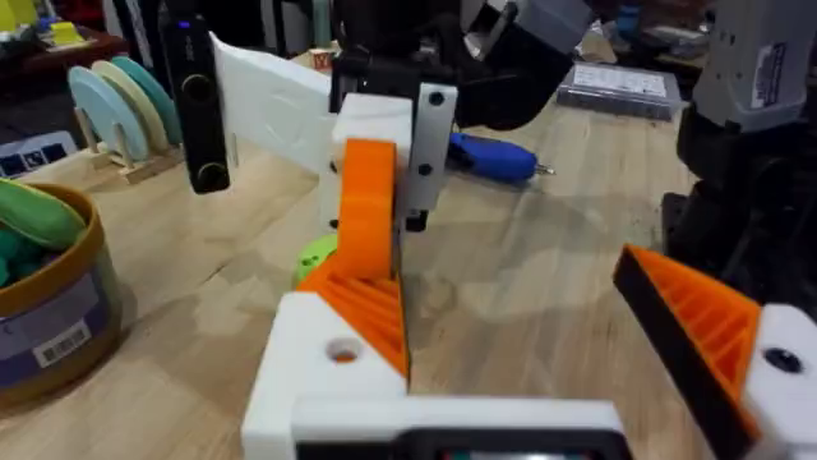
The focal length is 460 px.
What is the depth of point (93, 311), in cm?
31.2
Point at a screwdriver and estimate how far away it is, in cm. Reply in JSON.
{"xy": [495, 156], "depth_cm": 55.1}
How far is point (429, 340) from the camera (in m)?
0.366
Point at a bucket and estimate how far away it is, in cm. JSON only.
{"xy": [52, 307], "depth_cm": 28.1}
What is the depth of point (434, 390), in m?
0.330
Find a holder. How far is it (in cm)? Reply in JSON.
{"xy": [152, 166], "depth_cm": 54.8}
